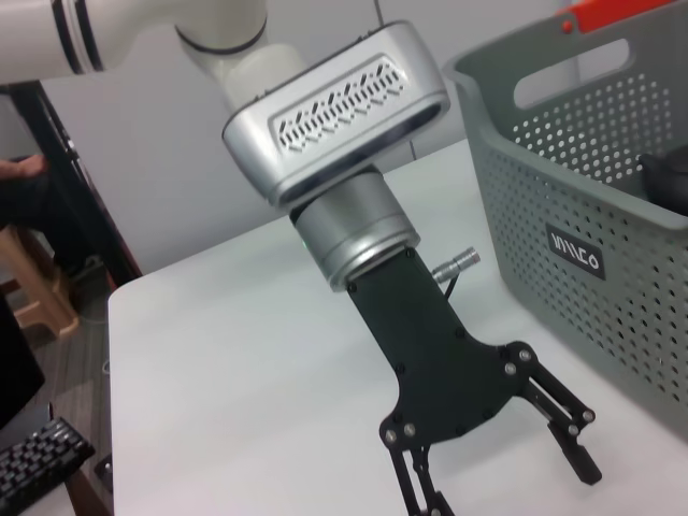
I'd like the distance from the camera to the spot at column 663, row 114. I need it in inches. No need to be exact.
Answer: 23 in.
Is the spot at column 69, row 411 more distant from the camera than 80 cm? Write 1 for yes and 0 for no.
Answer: 1
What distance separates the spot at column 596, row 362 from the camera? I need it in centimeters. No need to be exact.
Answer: 44 cm.
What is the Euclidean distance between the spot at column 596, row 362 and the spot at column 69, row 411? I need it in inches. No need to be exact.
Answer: 70 in.
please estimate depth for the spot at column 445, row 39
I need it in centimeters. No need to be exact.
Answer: 82 cm.
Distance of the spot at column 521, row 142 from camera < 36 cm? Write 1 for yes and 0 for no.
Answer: 0
